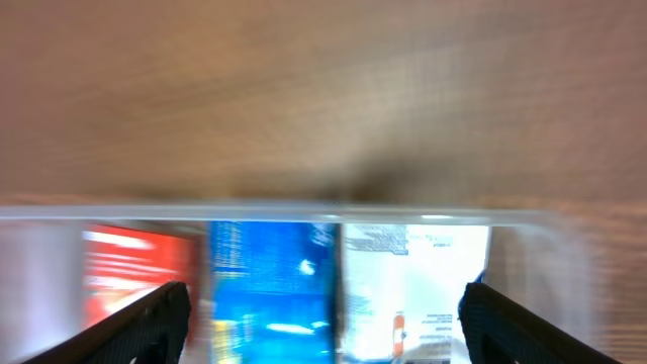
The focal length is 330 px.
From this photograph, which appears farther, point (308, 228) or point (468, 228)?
point (308, 228)

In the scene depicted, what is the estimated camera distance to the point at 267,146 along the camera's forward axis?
0.804 ft

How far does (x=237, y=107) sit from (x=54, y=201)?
7.44 inches

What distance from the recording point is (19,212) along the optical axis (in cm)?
29.1

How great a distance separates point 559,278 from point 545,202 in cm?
5.1

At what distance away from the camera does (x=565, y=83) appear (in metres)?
0.21

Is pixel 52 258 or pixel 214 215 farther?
pixel 52 258

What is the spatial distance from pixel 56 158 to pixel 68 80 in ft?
0.22

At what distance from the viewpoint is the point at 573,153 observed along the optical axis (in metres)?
0.21

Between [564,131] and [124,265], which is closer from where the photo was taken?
[564,131]

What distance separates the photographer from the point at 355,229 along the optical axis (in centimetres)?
19.0

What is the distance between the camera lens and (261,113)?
24.4 centimetres

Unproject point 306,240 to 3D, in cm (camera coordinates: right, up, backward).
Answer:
(-0.9, -3.7, -20.5)

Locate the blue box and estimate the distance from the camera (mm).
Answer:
(271, 288), 210 mm

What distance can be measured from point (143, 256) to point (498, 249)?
0.25m

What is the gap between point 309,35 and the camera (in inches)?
9.19

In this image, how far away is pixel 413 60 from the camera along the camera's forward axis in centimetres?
22.2

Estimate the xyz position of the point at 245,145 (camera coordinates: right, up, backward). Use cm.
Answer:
(-5.7, 2.7, -24.8)
